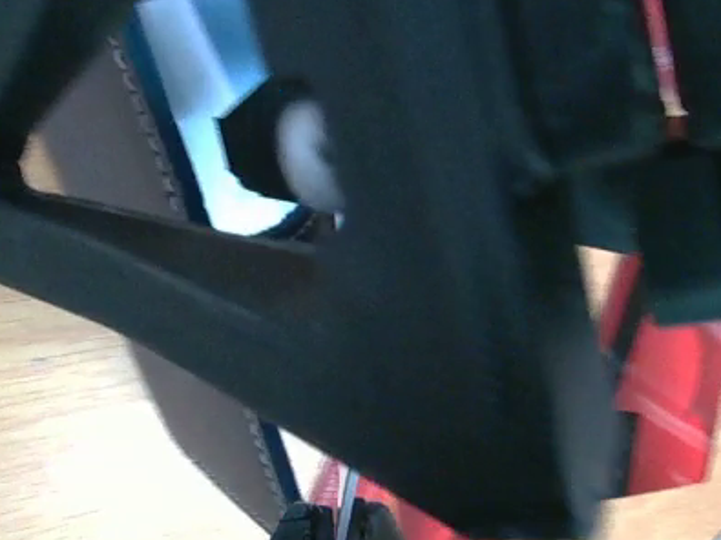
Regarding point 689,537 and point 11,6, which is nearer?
point 11,6

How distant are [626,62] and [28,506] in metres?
0.190

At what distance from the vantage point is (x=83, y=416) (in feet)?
0.589

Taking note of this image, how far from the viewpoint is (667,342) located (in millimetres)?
251

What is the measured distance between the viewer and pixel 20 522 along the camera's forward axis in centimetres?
18.0

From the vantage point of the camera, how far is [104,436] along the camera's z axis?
0.183 meters

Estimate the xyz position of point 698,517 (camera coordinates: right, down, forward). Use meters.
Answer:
(0.134, 0.098, 0.284)

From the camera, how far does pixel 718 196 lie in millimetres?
68

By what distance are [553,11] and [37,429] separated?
0.177 m

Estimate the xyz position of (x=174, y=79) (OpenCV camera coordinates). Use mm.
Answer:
(-42, -42, 159)

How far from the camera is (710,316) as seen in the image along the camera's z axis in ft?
0.239

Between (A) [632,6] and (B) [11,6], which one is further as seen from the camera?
(B) [11,6]

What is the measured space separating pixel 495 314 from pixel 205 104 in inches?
5.48

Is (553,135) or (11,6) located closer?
(553,135)

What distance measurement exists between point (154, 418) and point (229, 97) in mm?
86

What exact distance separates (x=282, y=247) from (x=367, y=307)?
0.022 metres

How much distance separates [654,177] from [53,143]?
0.133 meters

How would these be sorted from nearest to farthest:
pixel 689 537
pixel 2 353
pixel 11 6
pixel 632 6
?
1. pixel 632 6
2. pixel 11 6
3. pixel 2 353
4. pixel 689 537

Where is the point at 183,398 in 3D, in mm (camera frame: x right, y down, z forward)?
(-39, 28, 154)

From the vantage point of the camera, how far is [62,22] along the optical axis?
62mm

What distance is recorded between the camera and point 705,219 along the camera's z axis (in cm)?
6.9

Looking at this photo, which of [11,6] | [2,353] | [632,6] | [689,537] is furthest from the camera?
[689,537]

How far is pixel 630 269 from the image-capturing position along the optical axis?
0.777ft
